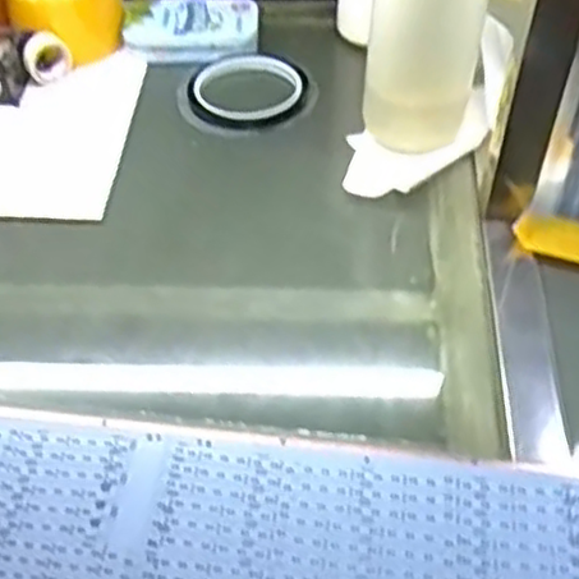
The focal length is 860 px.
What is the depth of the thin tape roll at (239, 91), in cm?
65.4
